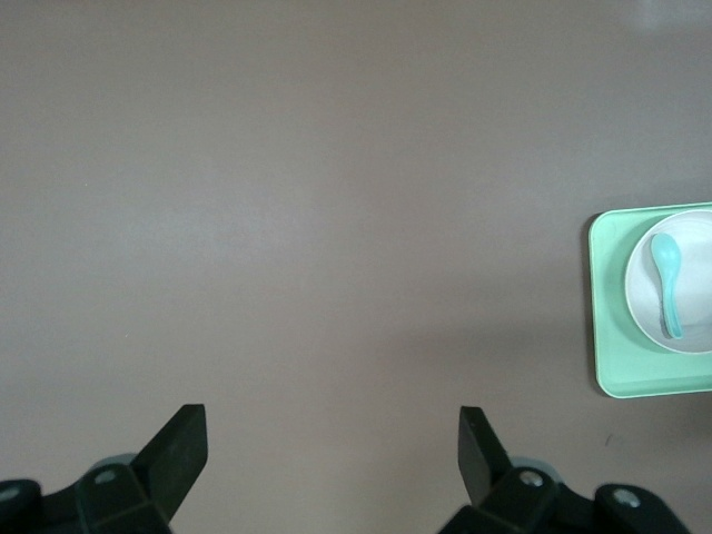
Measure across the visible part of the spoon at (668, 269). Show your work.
True size ≈ 14.5 cm
Edge pixels: (662, 233), (681, 336)
Size in the image = √((681 - 662)² + (336 - 233)²) = 105 px
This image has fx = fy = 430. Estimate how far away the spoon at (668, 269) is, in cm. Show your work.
Depth = focal length · true size / size in the image = 430 · 14.5 / 105 = 59.4 cm
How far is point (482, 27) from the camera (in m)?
0.585
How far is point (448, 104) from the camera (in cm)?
59.0
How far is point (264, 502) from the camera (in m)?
0.616
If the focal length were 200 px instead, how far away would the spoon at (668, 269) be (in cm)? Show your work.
Depth = focal length · true size / size in the image = 200 · 14.5 / 105 = 27.6 cm
